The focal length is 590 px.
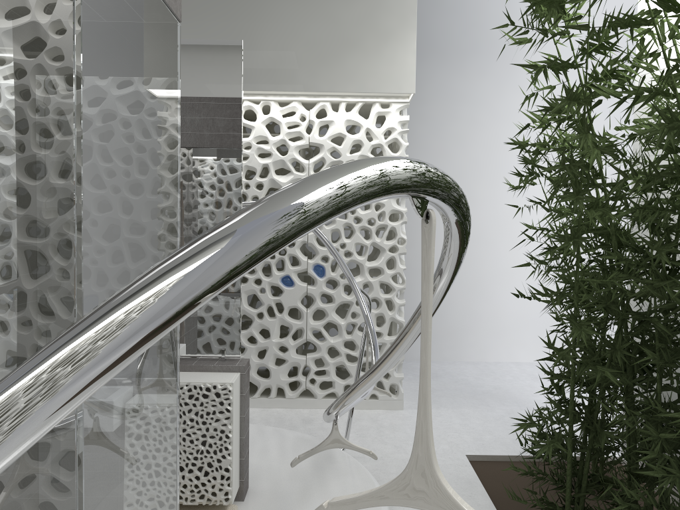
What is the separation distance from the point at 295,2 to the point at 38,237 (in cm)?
476

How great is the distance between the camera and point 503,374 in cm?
755

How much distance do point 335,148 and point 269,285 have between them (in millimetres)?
1536

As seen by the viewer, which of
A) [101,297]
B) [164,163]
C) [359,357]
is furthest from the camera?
[359,357]

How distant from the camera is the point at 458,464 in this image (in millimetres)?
4647

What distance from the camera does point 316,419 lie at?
18.7 ft

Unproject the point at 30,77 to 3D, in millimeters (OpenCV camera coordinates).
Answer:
(-661, -379, 1257)

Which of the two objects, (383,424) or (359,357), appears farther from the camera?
(383,424)

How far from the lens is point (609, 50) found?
2.79 m

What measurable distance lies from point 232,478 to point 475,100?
20.8ft

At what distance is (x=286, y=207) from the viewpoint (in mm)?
627

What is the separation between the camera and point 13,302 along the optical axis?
1.28 metres

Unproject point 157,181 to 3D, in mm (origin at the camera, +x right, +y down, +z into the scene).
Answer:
(-557, -223, 1792)

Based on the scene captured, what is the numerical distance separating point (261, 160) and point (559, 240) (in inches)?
145

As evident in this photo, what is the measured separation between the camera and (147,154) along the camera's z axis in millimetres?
1695

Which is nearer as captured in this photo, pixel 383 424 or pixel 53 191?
pixel 53 191

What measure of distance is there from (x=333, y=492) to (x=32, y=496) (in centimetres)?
276

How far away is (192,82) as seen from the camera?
3644 mm

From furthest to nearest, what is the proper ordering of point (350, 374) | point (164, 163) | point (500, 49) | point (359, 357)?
point (500, 49) > point (350, 374) > point (359, 357) > point (164, 163)

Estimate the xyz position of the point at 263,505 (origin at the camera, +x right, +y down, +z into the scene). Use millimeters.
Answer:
(-465, 1529, 3602)

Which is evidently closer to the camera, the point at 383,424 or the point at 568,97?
the point at 568,97

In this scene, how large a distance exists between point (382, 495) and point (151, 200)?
1130mm

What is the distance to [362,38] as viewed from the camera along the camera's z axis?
5.46 m
